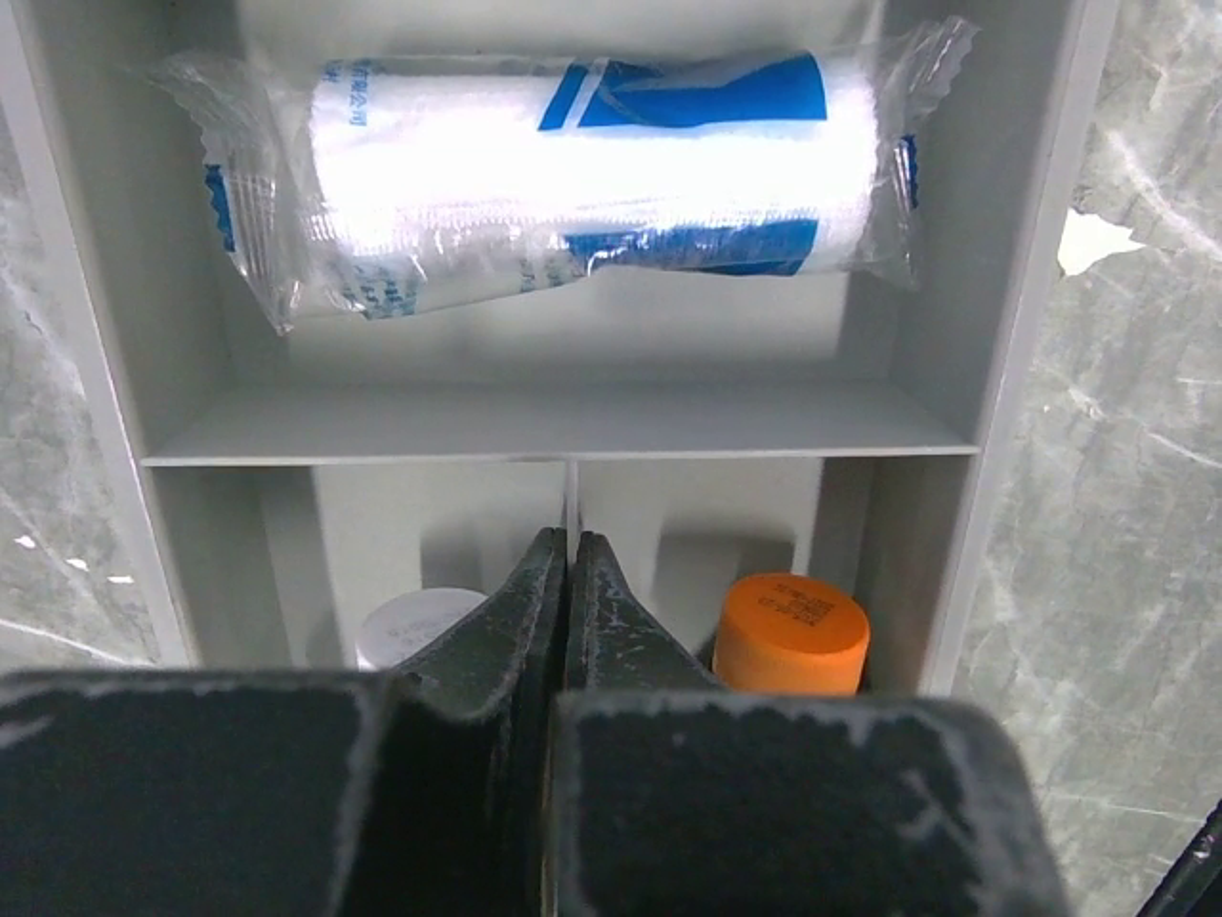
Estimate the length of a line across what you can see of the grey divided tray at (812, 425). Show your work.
Real size ≈ 14.4 cm
Edge pixels: (75, 345), (1032, 345)
Size in pixels = 1032 − 75 = 957 px
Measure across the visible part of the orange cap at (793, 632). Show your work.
Real size ≈ 2.7 cm
Edge pixels: (719, 631), (868, 635)
Size in pixels = √((868 − 719)² + (635 − 631)²) = 149 px
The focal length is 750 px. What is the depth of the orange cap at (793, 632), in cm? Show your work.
Depth = focal length × real size / size in pixels = 750 × 2.7 / 149 = 13.6 cm
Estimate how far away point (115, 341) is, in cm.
10.8
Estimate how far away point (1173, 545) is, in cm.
17.5
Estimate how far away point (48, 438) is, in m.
0.146
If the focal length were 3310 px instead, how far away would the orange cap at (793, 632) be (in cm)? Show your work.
Depth = focal length × real size / size in pixels = 3310 × 2.7 / 149 = 60.0 cm
